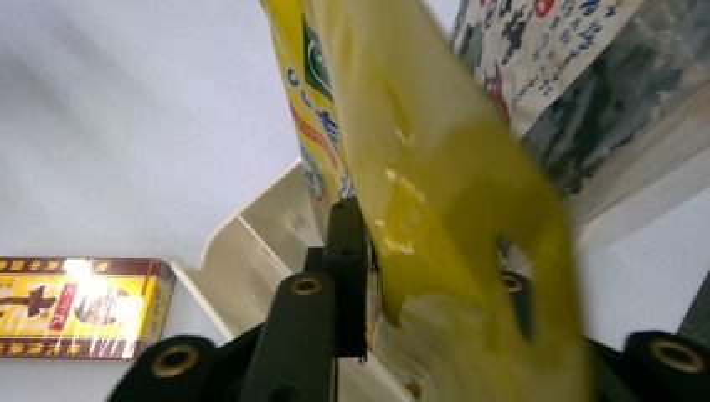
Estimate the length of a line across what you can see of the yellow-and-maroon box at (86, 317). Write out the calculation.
Actual span ≈ 5.9 cm
Opposite edges: (86, 357), (88, 258)
Span in the image = √((88 − 86)² + (357 − 258)²) = 99 px
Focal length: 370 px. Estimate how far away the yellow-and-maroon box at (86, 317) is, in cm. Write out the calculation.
Depth = focal length × actual span / span in the image = 370 × 5.9 / 99 = 22.1 cm
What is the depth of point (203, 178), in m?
0.280
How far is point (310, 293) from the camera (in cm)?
7.0
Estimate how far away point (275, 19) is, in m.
0.079
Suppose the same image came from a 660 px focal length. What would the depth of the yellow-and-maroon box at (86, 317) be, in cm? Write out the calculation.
Depth = focal length × actual span / span in the image = 660 × 5.9 / 99 = 39.3 cm
